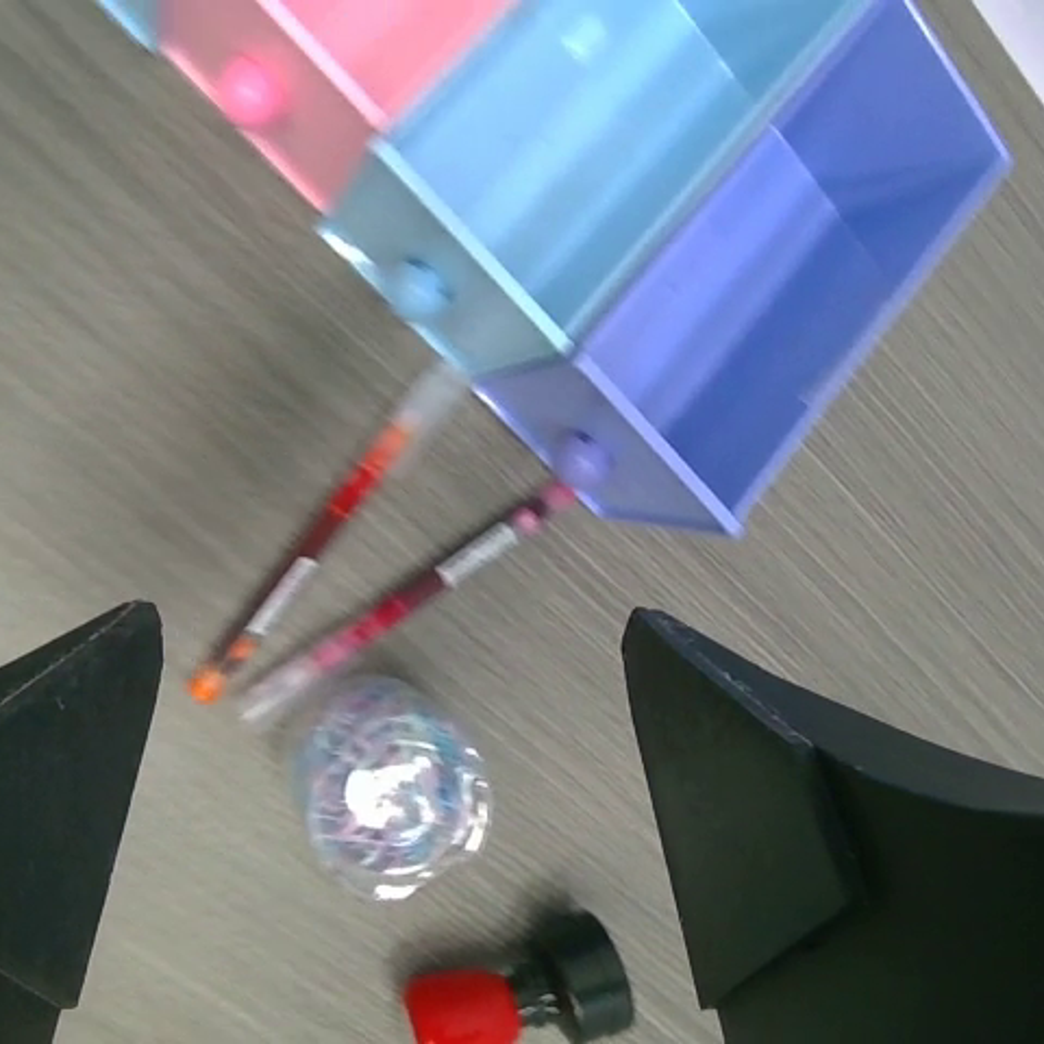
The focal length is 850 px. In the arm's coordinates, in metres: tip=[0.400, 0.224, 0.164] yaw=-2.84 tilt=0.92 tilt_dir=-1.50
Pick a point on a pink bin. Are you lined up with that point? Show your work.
Pink bin: at (309, 77)
Going straight down, the gripper lands at: (273, 577)
Offset right in the image ~ -0.001 m
Offset up in the image ~ 0.133 m
Image right, in the arm's axes = (cos(yaw), sin(yaw)) = (cos(-2.84), sin(-2.84)) = (-0.955, -0.297)
Image up, in the arm's axes = (-sin(yaw), cos(yaw)) = (0.297, -0.955)
Move = offset right * image right + offset up * image up = -0.001 * (-0.955, -0.297) + 0.133 * (0.297, -0.955) = (0.040, -0.127) m
New position = tip + move = (0.400, 0.224) + (0.040, -0.127) = (0.440, 0.097) m
Distance to move = sqrt(0.040**2 + (-0.127)**2) = 0.133 m
Lined up (within 0.02 m)? 0.133 >= 0.02, so no
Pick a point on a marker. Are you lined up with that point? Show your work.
Marker: at (431, 396)
Going straight down, the gripper lands at: (273, 577)
Offset right in the image ~ 0.054 m
Offset up in the image ~ 0.062 m
Image right, in the arm's axes = (cos(yaw), sin(yaw)) = (cos(-2.84), sin(-2.84)) = (-0.955, -0.297)
Image up, in the arm's axes = (-sin(yaw), cos(yaw)) = (0.297, -0.955)
Move = offset right * image right + offset up * image up = 0.054 * (-0.955, -0.297) + 0.062 * (0.297, -0.955) = (-0.033, -0.075) m
New position = tip + move = (0.400, 0.224) + (-0.033, -0.075) = (0.367, 0.149) m
Distance to move = sqrt((-0.033)**2 + (-0.075)**2) = 0.082 m
Lined up (within 0.02 m)? 0.082 >= 0.02, so no
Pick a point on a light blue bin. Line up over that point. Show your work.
Light blue bin: at (566, 146)
Going straight down, the gripper lands at: (273, 577)
Offset right in the image ~ 0.104 m
Offset up in the image ~ 0.155 m
Image right, in the arm's axes = (cos(yaw), sin(yaw)) = (cos(-2.84), sin(-2.84)) = (-0.955, -0.297)
Image up, in the arm's axes = (-sin(yaw), cos(yaw)) = (0.297, -0.955)
Move = offset right * image right + offset up * image up = 0.104 * (-0.955, -0.297) + 0.155 * (0.297, -0.955) = (-0.053, -0.179) m
New position = tip + move = (0.400, 0.224) + (-0.053, -0.179) = (0.347, 0.045) m
Distance to move = sqrt((-0.053)**2 + (-0.179)**2) = 0.187 m
Lined up to begin with (within 0.02 m)? 0.187 >= 0.02, so no
